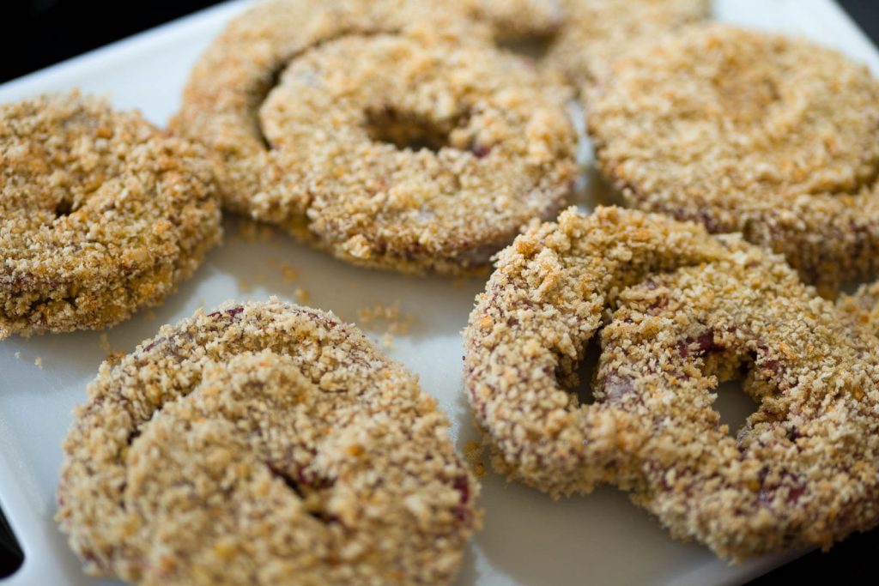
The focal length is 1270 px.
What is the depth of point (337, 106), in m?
0.30
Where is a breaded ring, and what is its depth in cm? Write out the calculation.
Pixel: (415, 151)
Endpoints: (264, 133), (573, 170)
Apparent size = sqrt((573 - 264)^2 + (170 - 133)^2) = 311 px
True size ≈ 7.3 cm
Depth = focal length * true size / apparent size = 1270 * 7.3 / 311 = 29.8 cm
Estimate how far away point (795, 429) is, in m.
0.26
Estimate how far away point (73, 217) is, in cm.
27.7
